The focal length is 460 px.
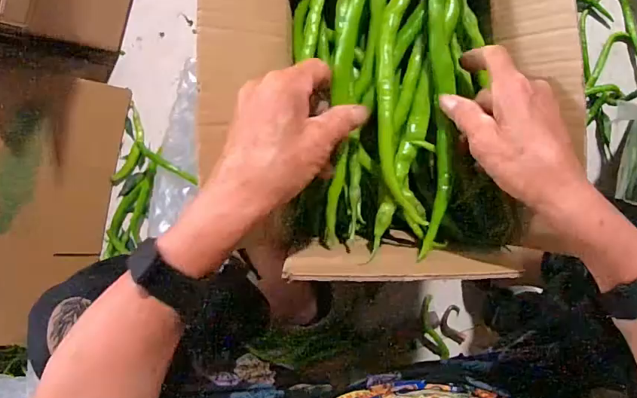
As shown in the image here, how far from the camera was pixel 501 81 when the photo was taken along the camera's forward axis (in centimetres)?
28.9

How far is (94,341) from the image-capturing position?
23.2cm

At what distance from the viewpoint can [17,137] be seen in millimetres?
556

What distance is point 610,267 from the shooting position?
249mm

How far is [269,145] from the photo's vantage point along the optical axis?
27.2 centimetres

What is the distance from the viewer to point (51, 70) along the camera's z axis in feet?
1.887

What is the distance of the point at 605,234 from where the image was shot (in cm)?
24.4

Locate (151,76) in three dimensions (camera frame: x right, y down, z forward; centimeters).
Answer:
(-27.2, -19.7, 70.3)

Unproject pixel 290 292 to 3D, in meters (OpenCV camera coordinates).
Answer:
(-0.037, 0.129, 0.629)

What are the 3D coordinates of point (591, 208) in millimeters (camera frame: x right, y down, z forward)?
(165, 10, 245)

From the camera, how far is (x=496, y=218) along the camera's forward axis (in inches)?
14.27

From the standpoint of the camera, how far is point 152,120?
0.710 m
